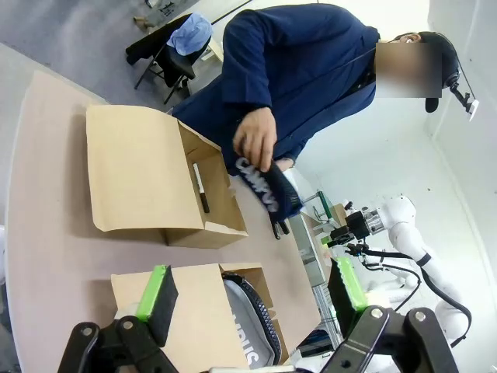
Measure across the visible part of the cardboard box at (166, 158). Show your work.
Actual size ≈ 24.3 cm
Edges: (166, 114), (166, 240)
Apparent size = 240 − 114 = 126 px
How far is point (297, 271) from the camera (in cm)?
109.5
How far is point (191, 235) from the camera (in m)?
0.50
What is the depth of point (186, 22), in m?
1.87
